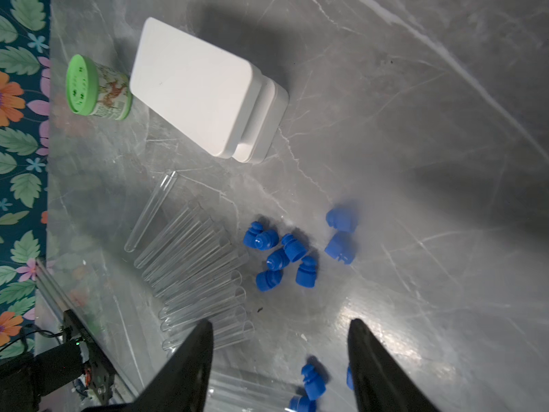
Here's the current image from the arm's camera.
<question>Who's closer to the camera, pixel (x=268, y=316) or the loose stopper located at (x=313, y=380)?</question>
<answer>the loose stopper located at (x=313, y=380)</answer>
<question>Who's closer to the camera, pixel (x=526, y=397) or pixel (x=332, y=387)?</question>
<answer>pixel (x=526, y=397)</answer>
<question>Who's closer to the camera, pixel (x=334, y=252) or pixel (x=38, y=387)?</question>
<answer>pixel (x=334, y=252)</answer>
